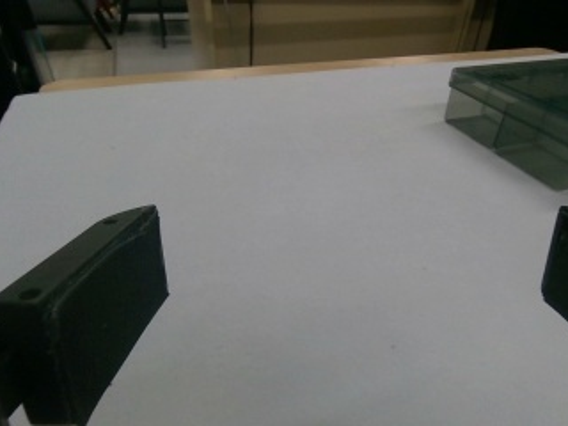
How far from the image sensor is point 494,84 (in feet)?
0.95

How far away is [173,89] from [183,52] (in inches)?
111.29

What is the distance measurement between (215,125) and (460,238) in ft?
0.70

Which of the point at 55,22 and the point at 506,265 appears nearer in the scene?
the point at 506,265

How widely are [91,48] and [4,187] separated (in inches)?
126.27

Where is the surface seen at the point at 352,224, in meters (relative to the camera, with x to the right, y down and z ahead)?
(0.040, 0.007, 0.224)

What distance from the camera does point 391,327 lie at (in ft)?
0.55

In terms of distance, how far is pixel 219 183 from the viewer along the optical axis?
0.26 metres

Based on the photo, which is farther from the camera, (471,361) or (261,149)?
(261,149)

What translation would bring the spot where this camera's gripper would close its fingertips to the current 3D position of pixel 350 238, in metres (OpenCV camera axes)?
(0.019, 0.013, 0.104)

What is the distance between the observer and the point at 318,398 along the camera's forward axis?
142 millimetres

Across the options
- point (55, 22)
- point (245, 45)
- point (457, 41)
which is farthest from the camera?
point (55, 22)

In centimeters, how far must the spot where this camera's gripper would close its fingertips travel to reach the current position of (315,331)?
7.4

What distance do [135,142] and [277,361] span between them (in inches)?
8.39

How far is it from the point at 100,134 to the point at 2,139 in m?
0.07

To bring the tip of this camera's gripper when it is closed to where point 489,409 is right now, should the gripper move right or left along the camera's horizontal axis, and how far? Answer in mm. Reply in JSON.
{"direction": "right", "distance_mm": 58}

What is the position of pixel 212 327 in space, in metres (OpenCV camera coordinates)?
(-0.030, 0.049, 0.167)

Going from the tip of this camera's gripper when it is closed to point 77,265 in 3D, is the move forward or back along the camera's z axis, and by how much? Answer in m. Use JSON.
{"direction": "back", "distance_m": 0.044}

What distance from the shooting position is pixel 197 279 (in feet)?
0.62

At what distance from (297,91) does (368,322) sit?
288mm

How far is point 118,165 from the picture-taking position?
0.895ft

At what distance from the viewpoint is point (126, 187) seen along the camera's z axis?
0.25m

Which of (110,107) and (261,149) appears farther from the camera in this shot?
(110,107)

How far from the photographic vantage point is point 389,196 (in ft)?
0.81

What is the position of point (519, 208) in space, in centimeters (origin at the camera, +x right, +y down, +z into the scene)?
(15.3, -0.3, 23.8)

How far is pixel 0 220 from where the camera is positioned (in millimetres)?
225

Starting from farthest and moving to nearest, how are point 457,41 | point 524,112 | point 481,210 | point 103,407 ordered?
1. point 457,41
2. point 524,112
3. point 481,210
4. point 103,407
